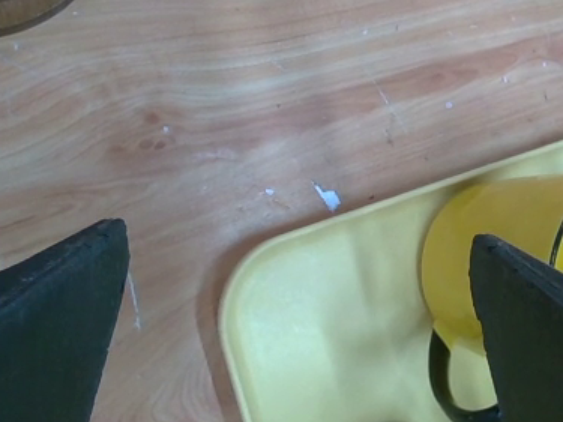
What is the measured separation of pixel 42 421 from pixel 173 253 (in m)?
0.134

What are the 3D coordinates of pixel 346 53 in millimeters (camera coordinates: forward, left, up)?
(266, -30, 73)

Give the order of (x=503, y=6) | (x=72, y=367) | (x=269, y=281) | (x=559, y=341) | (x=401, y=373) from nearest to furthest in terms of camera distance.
1. (x=559, y=341)
2. (x=72, y=367)
3. (x=269, y=281)
4. (x=401, y=373)
5. (x=503, y=6)

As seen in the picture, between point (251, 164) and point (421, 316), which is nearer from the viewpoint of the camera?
point (251, 164)

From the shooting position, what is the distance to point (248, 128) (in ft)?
0.819

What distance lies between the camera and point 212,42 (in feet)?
0.799

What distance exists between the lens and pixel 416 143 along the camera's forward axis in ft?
0.918

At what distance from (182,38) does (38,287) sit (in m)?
0.161

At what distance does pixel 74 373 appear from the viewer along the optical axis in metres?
0.120

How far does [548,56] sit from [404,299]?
15.7 cm

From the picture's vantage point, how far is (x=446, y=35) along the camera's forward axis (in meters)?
0.286

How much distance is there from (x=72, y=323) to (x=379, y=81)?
19.6 centimetres

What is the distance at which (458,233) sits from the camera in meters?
0.253

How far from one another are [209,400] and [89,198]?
0.310 ft

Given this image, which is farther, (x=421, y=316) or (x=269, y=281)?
(x=421, y=316)

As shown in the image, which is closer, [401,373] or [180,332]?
[180,332]

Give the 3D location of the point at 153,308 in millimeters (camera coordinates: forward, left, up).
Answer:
(237, 50, -38)

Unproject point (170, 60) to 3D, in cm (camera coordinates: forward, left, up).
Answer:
(23.8, 4.5, 6.1)

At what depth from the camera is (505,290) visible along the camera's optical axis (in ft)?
0.402

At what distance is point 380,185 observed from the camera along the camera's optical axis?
273 millimetres

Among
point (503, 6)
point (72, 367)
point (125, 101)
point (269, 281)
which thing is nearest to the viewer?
point (72, 367)

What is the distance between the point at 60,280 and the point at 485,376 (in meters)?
0.239

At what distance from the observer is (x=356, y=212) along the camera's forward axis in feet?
0.827
